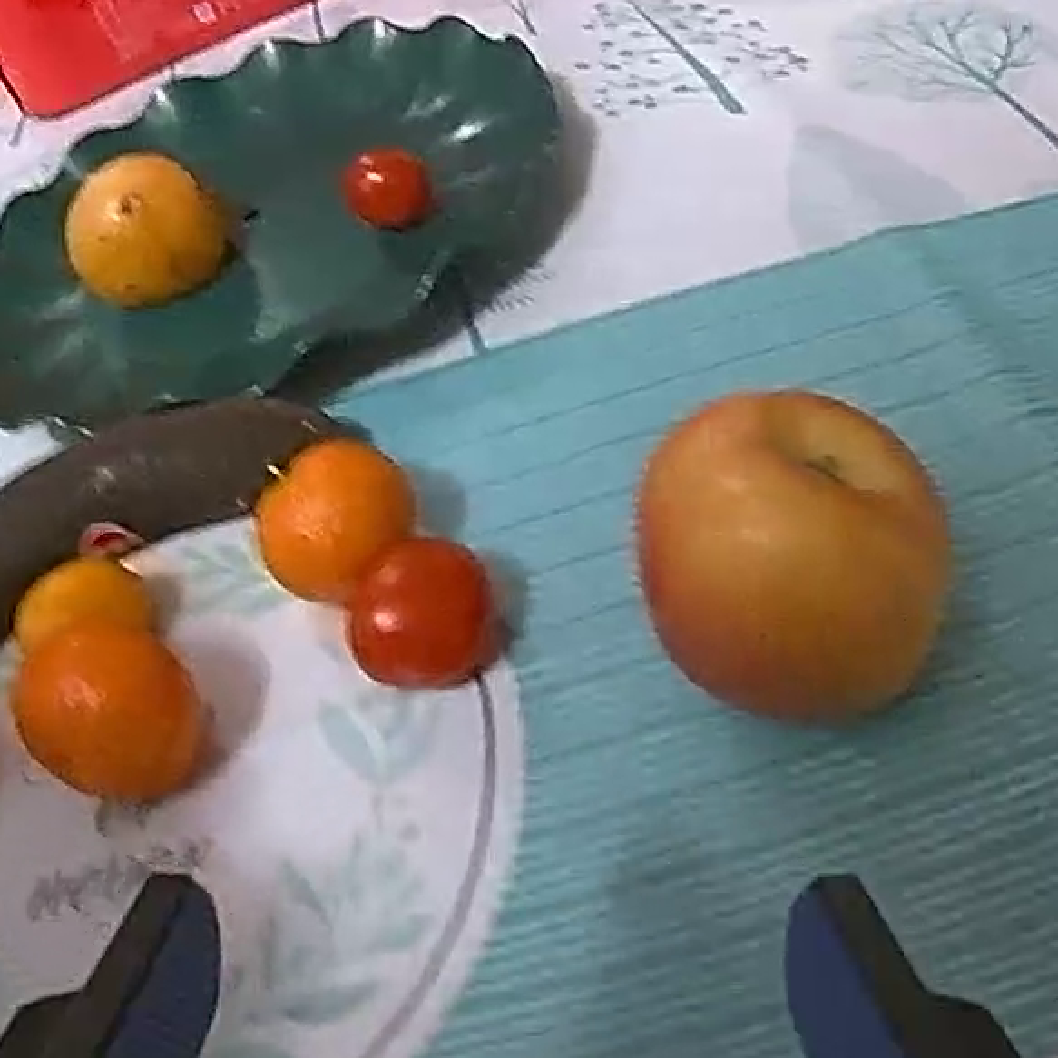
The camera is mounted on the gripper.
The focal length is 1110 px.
If I put my fingers on the left side of the apple, from the camera's view, are they between the apple and the small red tomato located at column 421, row 619?
yes
If the small red tomato located at column 421, row 619 and the apple exchange spots in this image, where does the small red tomato located at column 421, row 619 sit relative to the apple, left or right?
right
